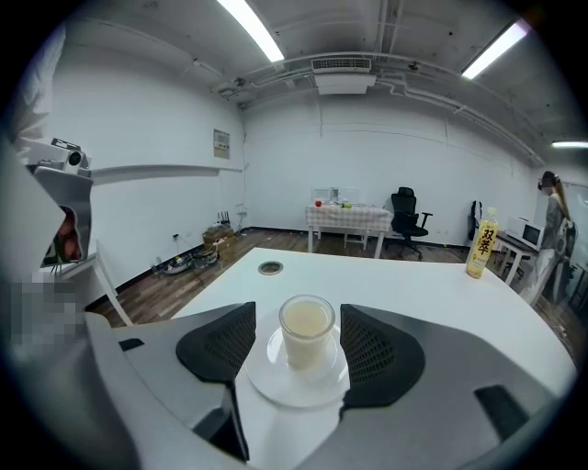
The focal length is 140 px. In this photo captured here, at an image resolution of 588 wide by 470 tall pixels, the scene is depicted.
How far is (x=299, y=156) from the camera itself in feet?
7.726

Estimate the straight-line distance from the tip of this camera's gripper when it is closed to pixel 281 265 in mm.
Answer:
241

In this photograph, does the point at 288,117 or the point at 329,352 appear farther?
the point at 288,117

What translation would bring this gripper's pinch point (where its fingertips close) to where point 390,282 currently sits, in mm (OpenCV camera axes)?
(215, 49, 155)

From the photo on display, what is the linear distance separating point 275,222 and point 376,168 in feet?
7.313

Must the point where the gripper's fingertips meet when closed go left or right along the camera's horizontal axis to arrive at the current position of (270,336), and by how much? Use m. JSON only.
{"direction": "left", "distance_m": 0.029}

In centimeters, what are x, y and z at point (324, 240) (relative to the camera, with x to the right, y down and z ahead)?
(53.1, 9.3, 248.1)

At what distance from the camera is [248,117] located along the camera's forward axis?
229.8cm

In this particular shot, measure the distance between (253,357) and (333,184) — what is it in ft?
8.496

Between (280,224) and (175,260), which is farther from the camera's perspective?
(280,224)

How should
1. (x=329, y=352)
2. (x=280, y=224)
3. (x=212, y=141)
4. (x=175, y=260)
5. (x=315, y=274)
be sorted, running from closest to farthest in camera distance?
(x=329, y=352) < (x=315, y=274) < (x=175, y=260) < (x=212, y=141) < (x=280, y=224)

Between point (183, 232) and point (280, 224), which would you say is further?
point (280, 224)

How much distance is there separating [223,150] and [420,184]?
11.821ft

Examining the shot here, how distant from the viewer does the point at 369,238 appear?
2.532 m

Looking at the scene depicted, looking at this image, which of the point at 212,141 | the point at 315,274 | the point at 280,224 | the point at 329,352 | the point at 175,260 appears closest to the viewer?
the point at 329,352

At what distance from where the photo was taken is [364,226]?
1.498 m

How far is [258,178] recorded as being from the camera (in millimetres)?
2707

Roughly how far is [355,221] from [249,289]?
58.52 inches

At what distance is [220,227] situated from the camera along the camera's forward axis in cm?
220.5

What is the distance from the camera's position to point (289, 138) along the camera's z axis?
2280 millimetres

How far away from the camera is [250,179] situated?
108.56 inches

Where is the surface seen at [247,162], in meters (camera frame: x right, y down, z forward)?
(-1.020, -1.572, 2.645)

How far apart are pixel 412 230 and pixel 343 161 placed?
162.7 centimetres

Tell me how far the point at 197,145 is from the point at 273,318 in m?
2.541

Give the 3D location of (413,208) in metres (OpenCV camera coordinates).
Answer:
(2.039, -0.468, 1.934)

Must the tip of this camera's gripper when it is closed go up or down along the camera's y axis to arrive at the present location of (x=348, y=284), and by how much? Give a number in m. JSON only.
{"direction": "down", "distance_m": 0.048}

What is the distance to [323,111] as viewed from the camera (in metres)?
1.953
